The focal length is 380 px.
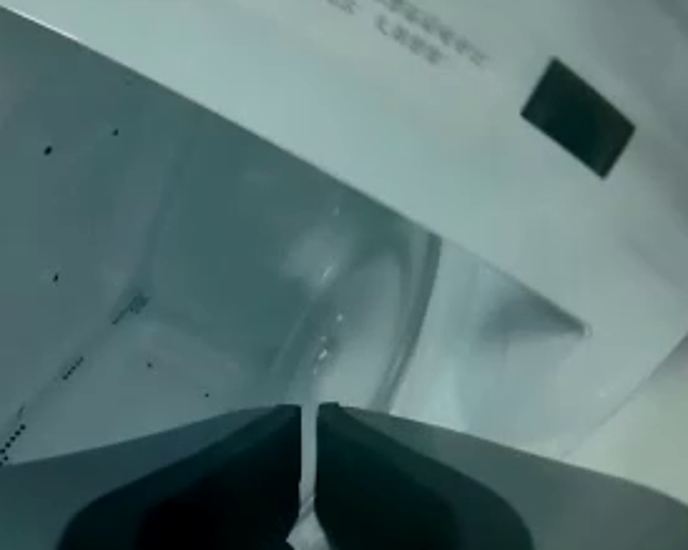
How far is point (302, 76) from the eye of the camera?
5.7cm

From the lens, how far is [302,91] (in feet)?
0.193

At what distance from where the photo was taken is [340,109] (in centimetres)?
6.0

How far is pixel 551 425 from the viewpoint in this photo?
0.351ft

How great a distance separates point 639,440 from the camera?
0.104 metres

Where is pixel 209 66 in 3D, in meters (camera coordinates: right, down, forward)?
(-0.023, -0.036, 0.057)

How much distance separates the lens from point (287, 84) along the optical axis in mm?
58

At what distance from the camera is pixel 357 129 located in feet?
0.204

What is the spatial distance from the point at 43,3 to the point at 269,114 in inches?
2.05

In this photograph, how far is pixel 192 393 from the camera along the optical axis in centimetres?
31.1

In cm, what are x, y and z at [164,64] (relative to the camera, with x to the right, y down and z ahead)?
(-3.2, -3.7, 5.7)

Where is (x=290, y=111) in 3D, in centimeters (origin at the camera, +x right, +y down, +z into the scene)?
(-0.9, -2.8, 6.1)

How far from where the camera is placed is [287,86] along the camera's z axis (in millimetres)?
58
